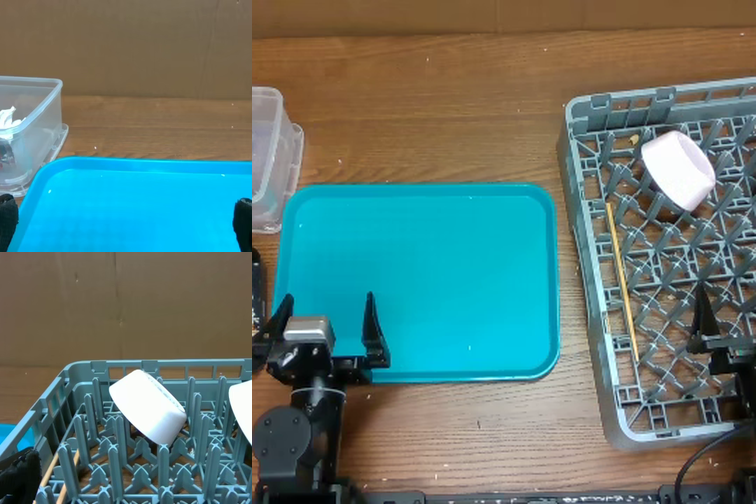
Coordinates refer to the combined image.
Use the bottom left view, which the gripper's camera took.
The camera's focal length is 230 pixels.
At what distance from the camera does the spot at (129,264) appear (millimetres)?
I'd say 528 millimetres.
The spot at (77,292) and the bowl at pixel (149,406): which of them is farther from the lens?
The spot at (77,292) is deeper.
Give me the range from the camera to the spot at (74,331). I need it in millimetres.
I'd estimate 628 millimetres.
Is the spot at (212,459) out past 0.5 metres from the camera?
Nope.
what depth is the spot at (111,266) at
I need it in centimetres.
Around 53.9 centimetres.
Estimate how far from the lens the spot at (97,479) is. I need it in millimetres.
It's about 286 millimetres away.
